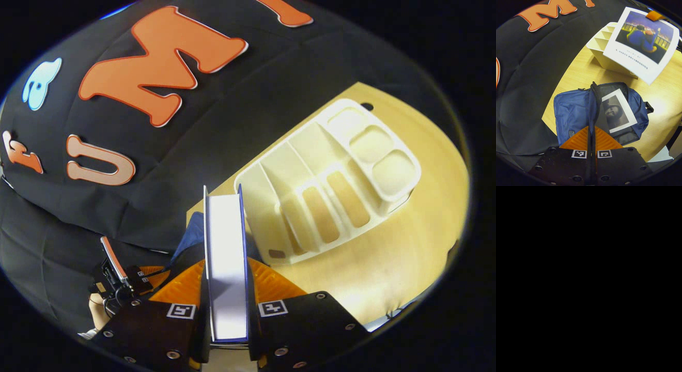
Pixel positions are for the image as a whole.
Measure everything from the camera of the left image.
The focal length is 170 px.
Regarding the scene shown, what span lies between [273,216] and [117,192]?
2.127 ft

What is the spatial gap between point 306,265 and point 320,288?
0.281 ft

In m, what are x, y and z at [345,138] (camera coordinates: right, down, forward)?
(0.188, -0.100, 0.265)

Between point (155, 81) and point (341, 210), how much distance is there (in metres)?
0.572

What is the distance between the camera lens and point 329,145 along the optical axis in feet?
1.141

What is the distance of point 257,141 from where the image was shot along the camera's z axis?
57.7cm

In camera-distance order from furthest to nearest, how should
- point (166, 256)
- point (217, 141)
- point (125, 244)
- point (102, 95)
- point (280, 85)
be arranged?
point (166, 256) > point (125, 244) > point (217, 141) > point (280, 85) > point (102, 95)

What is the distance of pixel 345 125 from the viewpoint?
0.269 meters

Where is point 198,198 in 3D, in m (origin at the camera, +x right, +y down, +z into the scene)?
(-0.238, 0.072, 0.771)

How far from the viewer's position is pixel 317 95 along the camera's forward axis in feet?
1.532

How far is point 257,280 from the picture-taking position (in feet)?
0.320

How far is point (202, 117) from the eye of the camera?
1.366ft

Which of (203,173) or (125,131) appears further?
(203,173)

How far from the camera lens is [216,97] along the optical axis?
0.378m

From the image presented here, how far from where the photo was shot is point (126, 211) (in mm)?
638

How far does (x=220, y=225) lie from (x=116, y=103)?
43.6 cm

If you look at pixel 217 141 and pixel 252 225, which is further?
pixel 217 141

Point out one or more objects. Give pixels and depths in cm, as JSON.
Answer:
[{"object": "bookshelf", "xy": [328, 181], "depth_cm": 41.8}, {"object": "schoolbag", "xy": [193, 235], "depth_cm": 53.6}]
